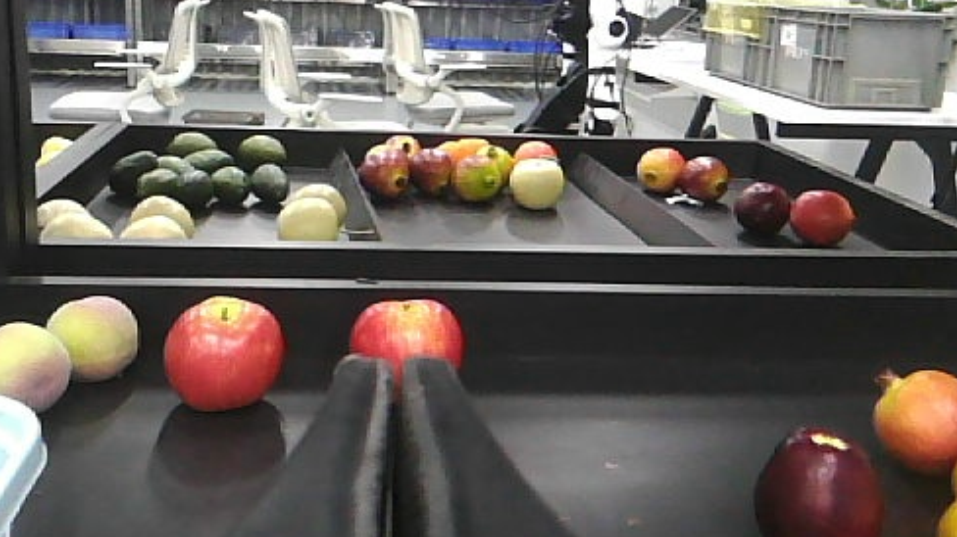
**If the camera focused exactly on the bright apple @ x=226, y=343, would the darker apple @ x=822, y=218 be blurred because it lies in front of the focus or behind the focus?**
behind the focus

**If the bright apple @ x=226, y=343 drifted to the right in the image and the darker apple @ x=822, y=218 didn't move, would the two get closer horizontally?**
yes

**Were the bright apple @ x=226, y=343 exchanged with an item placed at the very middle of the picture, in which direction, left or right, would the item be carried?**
left

